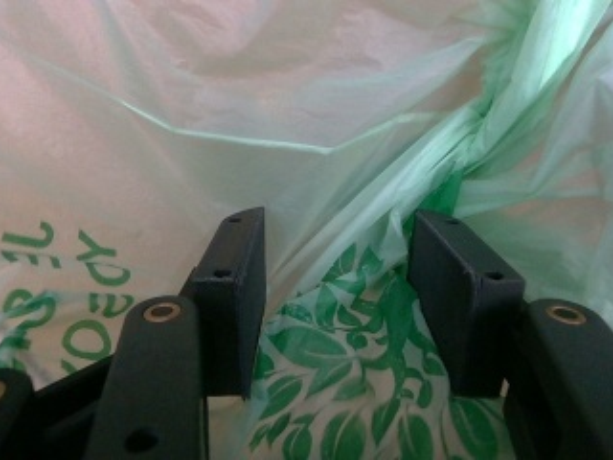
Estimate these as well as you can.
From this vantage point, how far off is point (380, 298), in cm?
Close to 13.3 centimeters.

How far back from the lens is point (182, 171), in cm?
14.7 centimeters, roughly.

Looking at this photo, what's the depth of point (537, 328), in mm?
Close to 69 millimeters.

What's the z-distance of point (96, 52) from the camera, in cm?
It's about 14.7 centimeters away.

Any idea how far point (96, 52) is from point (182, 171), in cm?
I'd say 5.3 centimeters.

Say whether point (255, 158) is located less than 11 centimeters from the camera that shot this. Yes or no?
No

